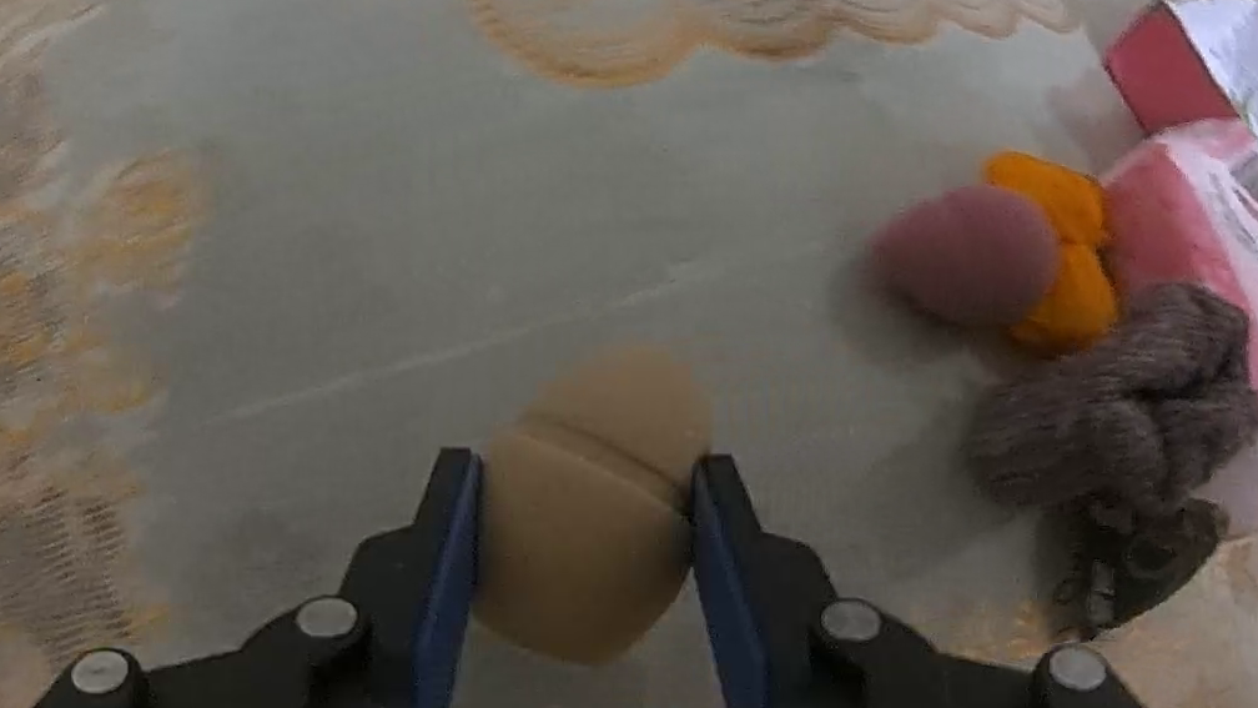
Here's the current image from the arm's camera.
If the gripper is at the image centre, which way, left or right, must it move in the image to get away from the orange cloth near 1078,306?
Left.
Left or right: which direction should I push the orange cloth near 1078,306 to widen its gap from the photo's centre line?
Right.
